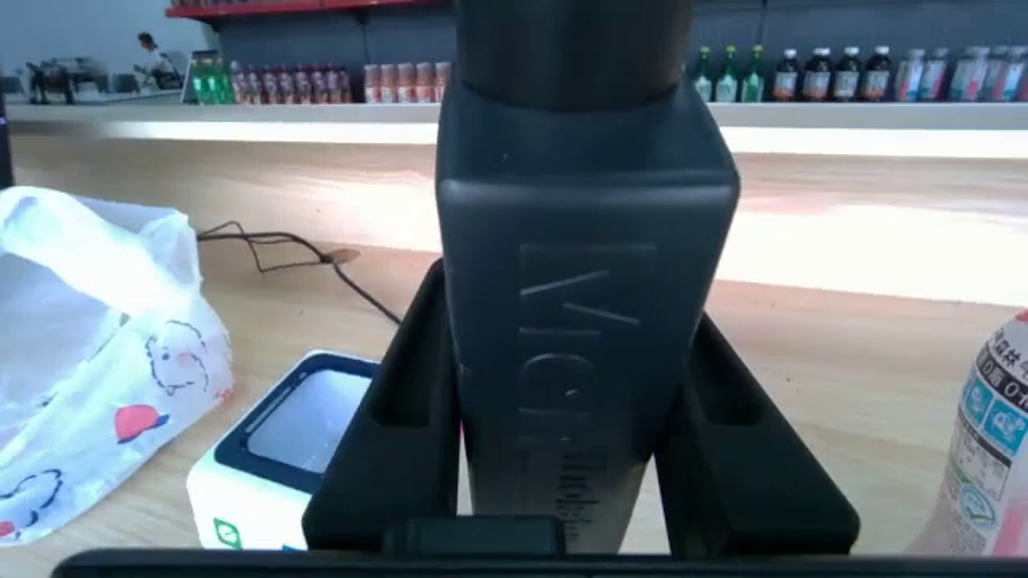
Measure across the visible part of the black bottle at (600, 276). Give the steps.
True span: about 3.2 cm
Opposite edges: (447, 276), (712, 276)
Span in pixels = 712 - 447 = 265 px
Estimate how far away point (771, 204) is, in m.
0.475
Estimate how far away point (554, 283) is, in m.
0.065
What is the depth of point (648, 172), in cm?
5.7
